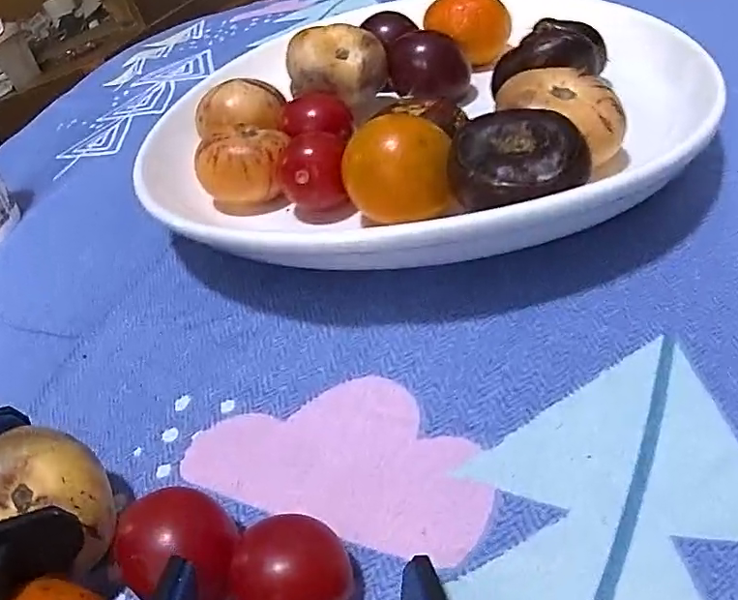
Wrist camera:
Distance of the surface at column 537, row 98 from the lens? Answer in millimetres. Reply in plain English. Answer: 192 mm, roughly.
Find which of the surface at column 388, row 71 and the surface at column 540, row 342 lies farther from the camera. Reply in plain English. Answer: The surface at column 388, row 71 is deeper.
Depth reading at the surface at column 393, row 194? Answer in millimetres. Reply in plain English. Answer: That's 186 mm.
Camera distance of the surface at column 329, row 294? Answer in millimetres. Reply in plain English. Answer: Depth: 204 mm.
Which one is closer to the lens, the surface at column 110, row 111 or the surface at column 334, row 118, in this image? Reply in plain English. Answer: The nearer one is the surface at column 334, row 118.
